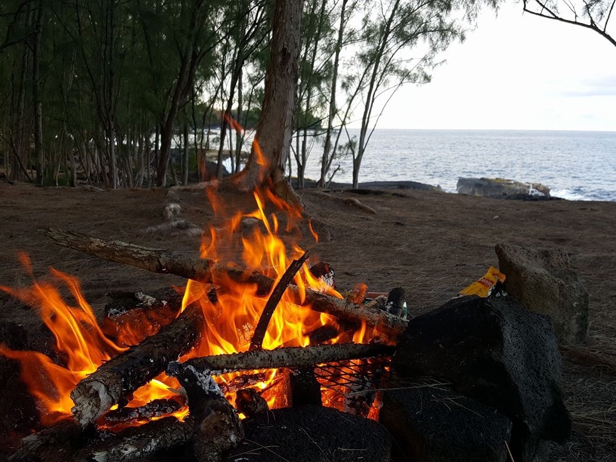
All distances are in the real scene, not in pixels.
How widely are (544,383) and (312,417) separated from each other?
1.13m

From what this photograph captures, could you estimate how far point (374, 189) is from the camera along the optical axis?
49.0ft

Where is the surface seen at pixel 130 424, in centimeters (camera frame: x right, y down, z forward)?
(-75, 82, 225)

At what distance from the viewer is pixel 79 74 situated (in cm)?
1673

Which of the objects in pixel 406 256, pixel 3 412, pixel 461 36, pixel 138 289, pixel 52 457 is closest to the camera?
pixel 52 457

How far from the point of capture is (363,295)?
399cm

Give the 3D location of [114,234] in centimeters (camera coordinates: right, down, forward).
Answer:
(-280, 5, 769)

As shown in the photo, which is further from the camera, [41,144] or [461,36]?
[461,36]

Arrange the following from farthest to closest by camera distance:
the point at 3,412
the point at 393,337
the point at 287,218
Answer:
1. the point at 287,218
2. the point at 393,337
3. the point at 3,412

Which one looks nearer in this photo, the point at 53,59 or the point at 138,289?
the point at 138,289

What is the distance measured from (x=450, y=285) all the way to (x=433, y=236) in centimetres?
321

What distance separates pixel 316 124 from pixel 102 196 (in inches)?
457

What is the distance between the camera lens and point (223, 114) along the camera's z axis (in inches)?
688

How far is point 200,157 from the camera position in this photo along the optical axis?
67.8ft

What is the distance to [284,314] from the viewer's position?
131 inches

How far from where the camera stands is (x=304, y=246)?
780 cm

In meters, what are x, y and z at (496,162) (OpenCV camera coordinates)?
(25.51, -9.22, 70.90)

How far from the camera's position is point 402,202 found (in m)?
13.3

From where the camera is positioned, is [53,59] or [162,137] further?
[53,59]

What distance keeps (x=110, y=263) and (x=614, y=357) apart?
5239 mm

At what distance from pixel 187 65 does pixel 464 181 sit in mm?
22883

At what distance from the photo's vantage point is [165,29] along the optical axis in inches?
516

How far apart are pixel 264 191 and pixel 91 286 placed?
4.58 m
